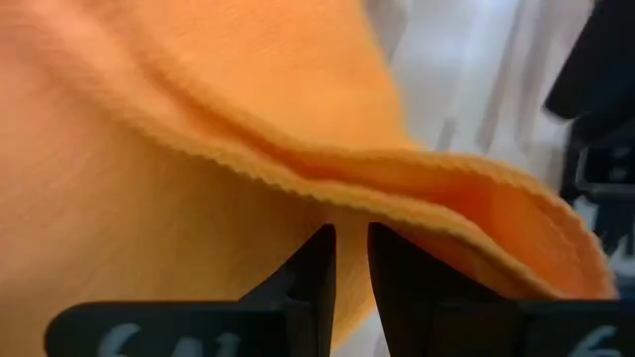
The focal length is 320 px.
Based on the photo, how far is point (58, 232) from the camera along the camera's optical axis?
7.5 centimetres

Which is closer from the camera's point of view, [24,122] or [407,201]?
[24,122]

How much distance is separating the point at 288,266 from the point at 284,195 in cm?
3.8

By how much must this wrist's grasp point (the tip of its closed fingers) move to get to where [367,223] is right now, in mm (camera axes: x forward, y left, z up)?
(6, -7, 4)

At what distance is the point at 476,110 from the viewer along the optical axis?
181mm

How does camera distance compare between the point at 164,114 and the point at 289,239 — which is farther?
the point at 289,239

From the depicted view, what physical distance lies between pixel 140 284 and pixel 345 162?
0.069 m

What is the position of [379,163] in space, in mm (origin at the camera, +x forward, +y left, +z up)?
(103, -19, 6)

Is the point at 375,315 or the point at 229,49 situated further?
the point at 375,315

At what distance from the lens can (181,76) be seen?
0.292 feet

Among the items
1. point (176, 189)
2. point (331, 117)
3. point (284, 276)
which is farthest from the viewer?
point (331, 117)

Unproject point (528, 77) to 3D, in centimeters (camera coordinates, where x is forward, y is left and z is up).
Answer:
(22.0, -14.4, 7.2)

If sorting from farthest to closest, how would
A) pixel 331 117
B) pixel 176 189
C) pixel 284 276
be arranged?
pixel 331 117 → pixel 176 189 → pixel 284 276

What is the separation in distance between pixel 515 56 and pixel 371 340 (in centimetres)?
19.9

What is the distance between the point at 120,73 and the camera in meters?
0.082

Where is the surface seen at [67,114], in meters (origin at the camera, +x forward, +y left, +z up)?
(0.077, 0.061, 0.016)

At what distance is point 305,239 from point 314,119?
0.042m

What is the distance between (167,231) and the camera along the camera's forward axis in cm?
8.9

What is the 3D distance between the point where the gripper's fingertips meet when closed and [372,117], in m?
0.049

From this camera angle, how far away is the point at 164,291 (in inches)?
3.47

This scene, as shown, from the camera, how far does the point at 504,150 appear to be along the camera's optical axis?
0.198 metres

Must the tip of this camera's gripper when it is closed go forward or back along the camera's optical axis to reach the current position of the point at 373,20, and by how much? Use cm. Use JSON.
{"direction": "forward", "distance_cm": 2.7}

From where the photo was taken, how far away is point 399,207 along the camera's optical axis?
0.329ft

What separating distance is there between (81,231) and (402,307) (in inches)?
3.10

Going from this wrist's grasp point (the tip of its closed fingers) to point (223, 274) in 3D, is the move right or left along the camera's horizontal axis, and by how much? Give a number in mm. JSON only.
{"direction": "left", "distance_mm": 39}

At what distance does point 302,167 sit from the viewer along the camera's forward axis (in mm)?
107

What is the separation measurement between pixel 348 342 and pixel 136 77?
0.117m
